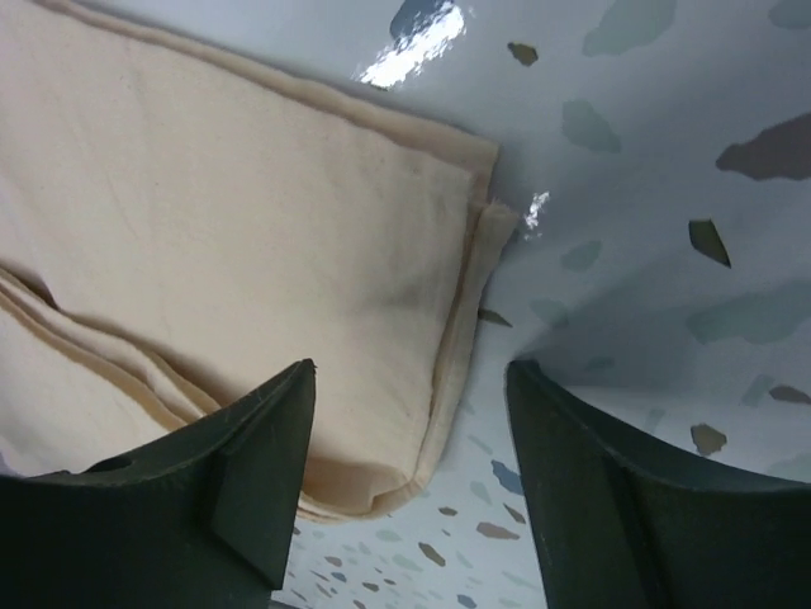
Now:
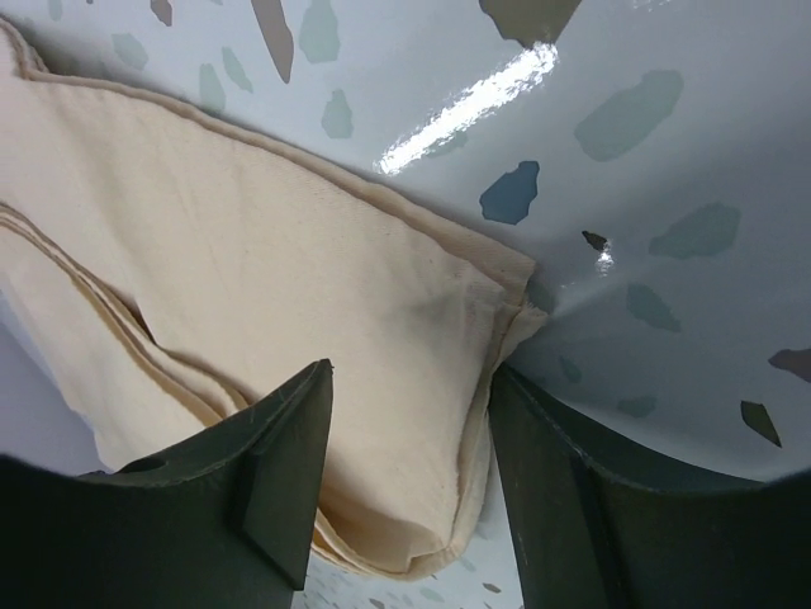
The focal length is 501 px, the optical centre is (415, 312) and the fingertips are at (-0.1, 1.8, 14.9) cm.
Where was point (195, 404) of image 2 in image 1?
[110, 371]
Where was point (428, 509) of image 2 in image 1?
[390, 444]
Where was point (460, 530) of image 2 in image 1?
[425, 460]
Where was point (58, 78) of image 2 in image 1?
out of view
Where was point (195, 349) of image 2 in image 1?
[105, 310]
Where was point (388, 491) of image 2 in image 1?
[343, 435]
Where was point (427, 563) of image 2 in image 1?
[391, 500]
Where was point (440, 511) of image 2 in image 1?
[404, 443]
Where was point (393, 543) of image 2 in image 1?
[352, 486]
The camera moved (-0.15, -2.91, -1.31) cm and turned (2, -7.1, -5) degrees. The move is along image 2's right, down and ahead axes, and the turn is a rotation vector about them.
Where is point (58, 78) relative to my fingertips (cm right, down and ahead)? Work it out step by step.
In image 1: out of view, so can't triangulate
Estimated depth ≈ 17.6 cm
Right of the camera ≈ -12.7 cm
Down from the camera ≈ -8.4 cm
From the fingertips = (right, down, depth) - fingertips = (-12.7, -8.4, 17.6) - (-0.1, 1.8, 14.9) = (-12.6, -10.2, 2.7) cm
Between the fingers? no
